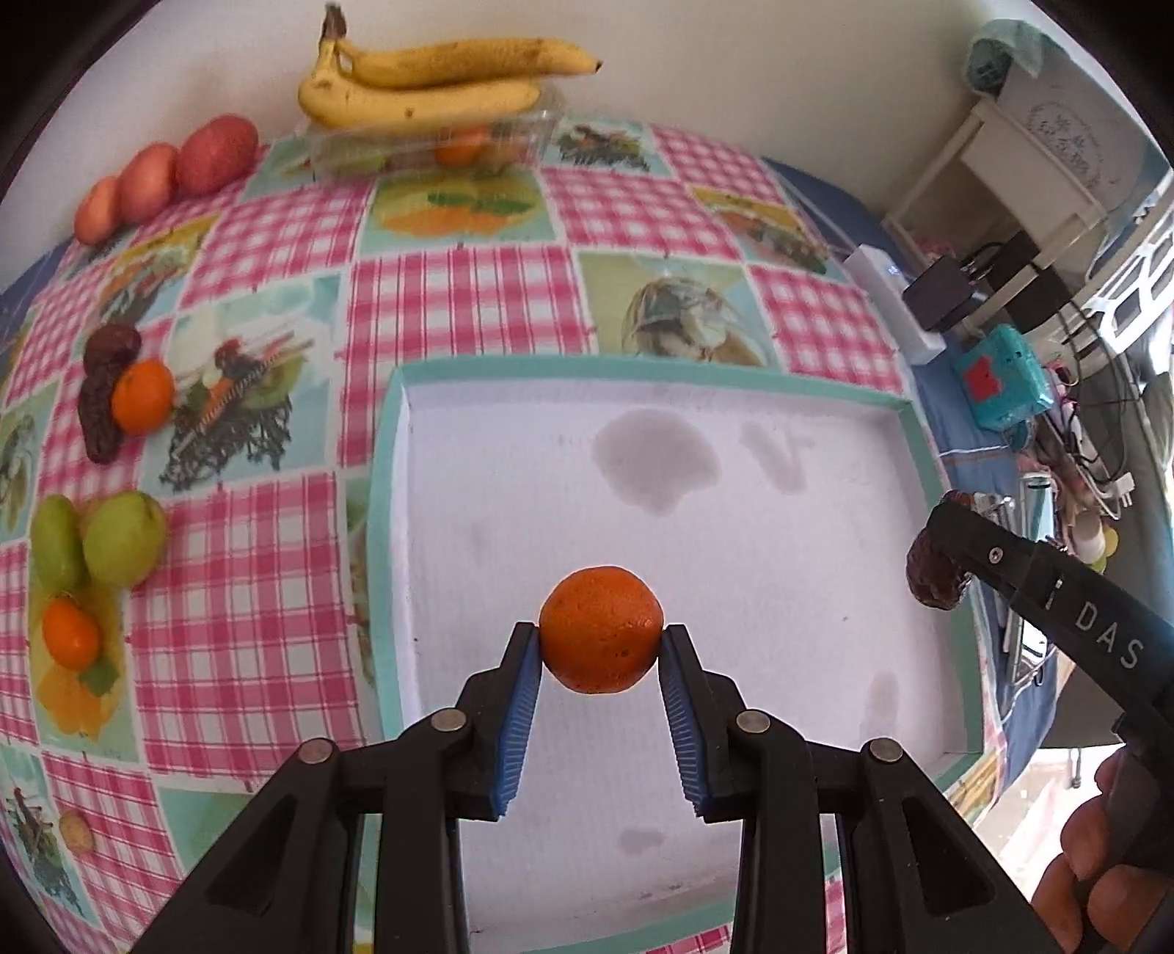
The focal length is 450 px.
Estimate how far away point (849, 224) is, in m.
0.368
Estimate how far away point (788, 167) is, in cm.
38.4
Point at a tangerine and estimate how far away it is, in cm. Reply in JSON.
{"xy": [601, 624], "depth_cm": 11.2}
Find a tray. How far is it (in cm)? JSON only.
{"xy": [768, 501], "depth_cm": 20.9}
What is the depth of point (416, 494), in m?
0.170
